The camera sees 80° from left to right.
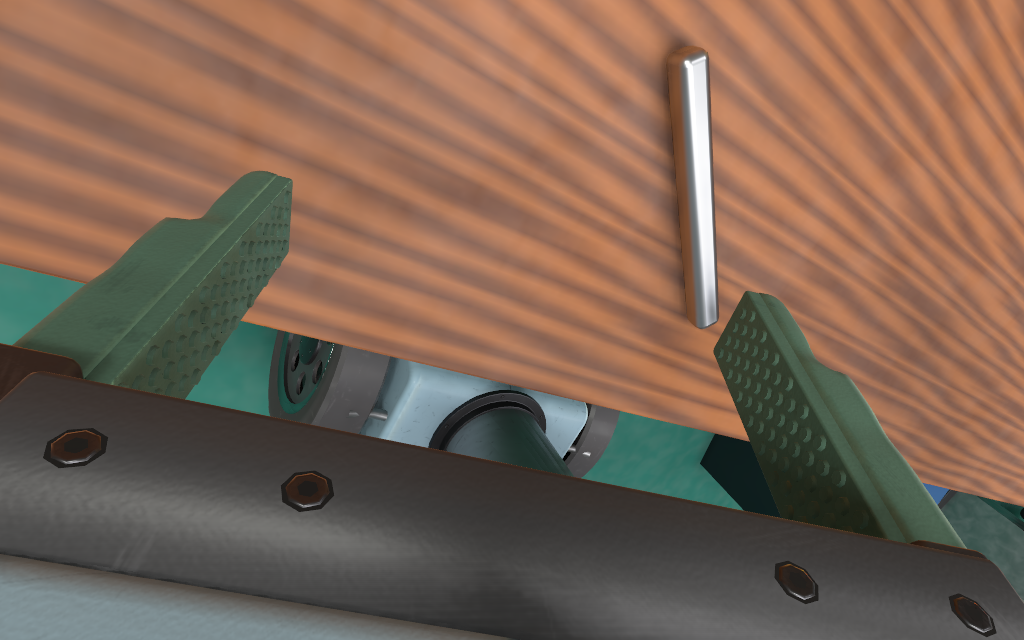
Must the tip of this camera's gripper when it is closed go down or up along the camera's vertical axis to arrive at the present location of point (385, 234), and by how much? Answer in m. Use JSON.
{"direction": "up", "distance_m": 0.025}

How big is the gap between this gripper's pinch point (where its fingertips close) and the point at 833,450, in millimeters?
78

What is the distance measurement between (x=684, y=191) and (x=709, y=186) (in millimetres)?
12

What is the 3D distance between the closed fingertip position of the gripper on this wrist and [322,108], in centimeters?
12.4

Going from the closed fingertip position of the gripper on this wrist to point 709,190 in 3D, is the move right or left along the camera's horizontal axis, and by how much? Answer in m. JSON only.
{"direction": "right", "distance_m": 0.096}

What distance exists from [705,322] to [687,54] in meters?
0.152

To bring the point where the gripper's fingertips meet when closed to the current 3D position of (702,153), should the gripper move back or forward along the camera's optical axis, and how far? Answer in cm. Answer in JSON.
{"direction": "forward", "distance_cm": 14.0}

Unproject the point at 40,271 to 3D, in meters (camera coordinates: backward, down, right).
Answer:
(-0.218, -0.017, -0.166)

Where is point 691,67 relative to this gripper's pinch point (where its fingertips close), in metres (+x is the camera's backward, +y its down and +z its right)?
(-0.113, -0.097, 0.076)

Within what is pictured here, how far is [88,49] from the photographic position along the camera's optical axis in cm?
19.2

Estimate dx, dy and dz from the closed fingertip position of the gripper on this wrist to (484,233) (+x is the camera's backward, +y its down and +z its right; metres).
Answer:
(-0.132, -0.028, -0.014)

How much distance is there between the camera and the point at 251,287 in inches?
4.94

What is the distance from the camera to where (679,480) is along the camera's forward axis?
1955 millimetres

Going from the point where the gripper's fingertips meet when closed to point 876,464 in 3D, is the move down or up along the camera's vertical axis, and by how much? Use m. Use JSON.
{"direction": "down", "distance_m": 0.037}

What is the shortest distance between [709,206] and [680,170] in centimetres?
2.5

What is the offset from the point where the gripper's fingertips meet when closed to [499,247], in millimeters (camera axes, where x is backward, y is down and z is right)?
(-139, -22, -8)

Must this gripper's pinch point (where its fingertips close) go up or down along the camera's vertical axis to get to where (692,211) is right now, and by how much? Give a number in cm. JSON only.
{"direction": "up", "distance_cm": 4.3}

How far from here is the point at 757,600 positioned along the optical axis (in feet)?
0.200

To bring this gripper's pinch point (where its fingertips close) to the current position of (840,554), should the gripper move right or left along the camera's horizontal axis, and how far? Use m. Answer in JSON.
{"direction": "right", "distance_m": 0.035}

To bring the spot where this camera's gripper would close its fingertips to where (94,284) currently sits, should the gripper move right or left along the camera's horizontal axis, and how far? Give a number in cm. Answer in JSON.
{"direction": "left", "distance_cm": 6.5}
